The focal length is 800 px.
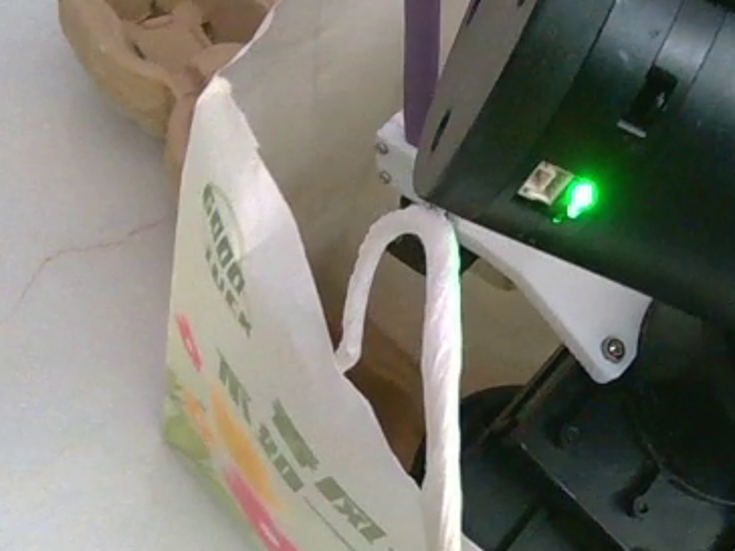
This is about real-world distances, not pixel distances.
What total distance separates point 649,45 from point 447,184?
2.9 cm

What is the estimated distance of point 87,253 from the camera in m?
0.441

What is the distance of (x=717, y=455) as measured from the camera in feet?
0.528

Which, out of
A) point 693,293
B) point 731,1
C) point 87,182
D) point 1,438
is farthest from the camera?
point 87,182

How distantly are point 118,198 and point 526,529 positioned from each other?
0.347 meters

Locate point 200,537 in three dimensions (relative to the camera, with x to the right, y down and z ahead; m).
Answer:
(-0.080, 0.127, 0.388)

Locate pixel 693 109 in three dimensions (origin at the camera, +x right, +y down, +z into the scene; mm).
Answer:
(36, -18, 84)

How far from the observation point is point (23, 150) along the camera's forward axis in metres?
0.459

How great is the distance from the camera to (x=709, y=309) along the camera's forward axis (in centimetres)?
10.5

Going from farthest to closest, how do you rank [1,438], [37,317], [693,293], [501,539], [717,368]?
[37,317] > [1,438] > [501,539] > [717,368] > [693,293]

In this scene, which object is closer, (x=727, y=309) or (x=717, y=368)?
(x=727, y=309)

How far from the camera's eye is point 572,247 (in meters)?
0.102

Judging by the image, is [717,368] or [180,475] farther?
[180,475]

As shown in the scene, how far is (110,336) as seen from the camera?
42.2 centimetres

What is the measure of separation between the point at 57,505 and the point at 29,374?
0.067 metres

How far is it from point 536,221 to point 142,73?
35.0 cm

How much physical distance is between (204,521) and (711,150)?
35.3cm

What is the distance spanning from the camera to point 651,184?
91mm

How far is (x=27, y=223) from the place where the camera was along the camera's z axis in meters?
0.439

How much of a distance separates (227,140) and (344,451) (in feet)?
0.246

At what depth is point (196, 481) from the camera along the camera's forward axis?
39.9cm

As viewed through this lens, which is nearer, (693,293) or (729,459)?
(693,293)

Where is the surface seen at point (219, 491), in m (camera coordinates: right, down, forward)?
(-0.072, 0.106, 0.395)
